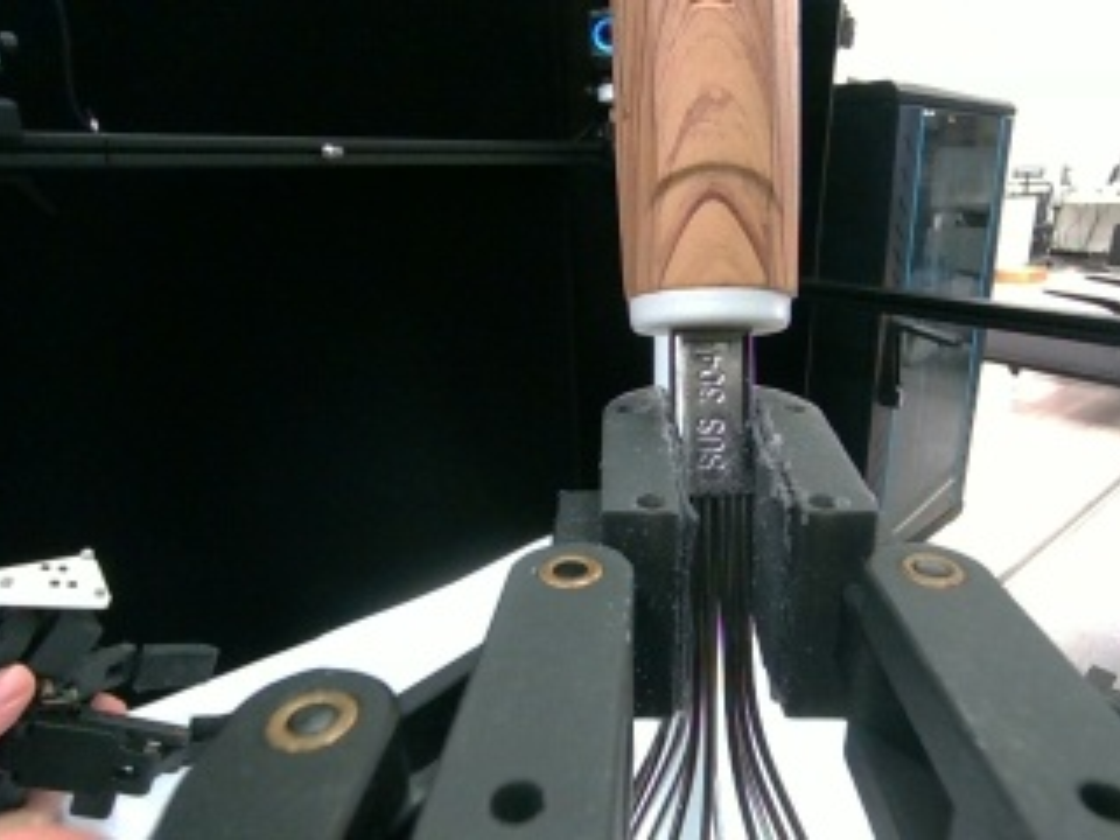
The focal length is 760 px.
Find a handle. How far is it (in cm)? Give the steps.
Location: (705, 50)
Endpoints: (617, 148), (796, 148)
Size in the image = 796 − 617 = 179 px
Physical size ≈ 2.3 cm
Depth = focal length × physical size ÷ size in the image = 760 × 2.3 ÷ 179 = 9.8 cm
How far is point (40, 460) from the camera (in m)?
0.96
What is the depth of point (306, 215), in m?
1.13
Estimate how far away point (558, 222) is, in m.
1.41
